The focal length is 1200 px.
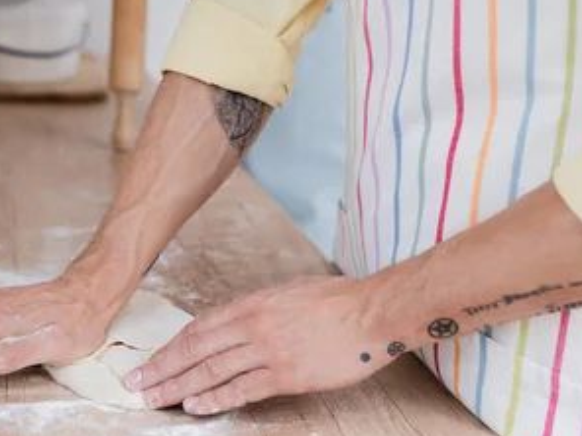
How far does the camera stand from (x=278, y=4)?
0.96 m

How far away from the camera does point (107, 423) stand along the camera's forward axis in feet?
2.41

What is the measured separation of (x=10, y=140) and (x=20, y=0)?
319 mm

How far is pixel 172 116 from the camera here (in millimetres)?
971

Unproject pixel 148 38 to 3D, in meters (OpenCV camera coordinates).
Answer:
(-0.25, -0.31, 2.04)

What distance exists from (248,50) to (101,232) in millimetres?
188

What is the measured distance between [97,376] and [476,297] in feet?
0.81

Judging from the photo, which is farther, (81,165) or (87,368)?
(81,165)

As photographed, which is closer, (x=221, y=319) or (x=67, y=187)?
(x=221, y=319)

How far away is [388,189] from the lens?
86 cm

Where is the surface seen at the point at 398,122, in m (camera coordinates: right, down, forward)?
(0.07, -0.07, 0.84)

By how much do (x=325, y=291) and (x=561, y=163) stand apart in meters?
0.17

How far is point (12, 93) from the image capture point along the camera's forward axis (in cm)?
161

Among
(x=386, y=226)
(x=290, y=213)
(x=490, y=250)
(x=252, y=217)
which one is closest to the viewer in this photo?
(x=490, y=250)

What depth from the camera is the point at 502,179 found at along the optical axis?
2.55ft

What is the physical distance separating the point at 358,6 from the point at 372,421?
1.00 feet

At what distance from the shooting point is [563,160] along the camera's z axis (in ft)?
2.47

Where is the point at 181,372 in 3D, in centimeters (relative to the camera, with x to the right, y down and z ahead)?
(-7, 10, 77)

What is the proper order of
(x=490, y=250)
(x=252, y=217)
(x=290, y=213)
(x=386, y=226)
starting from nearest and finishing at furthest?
(x=490, y=250)
(x=386, y=226)
(x=252, y=217)
(x=290, y=213)

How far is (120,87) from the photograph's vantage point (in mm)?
1425

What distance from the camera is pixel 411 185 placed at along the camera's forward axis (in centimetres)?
83

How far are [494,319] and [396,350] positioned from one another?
0.21 ft
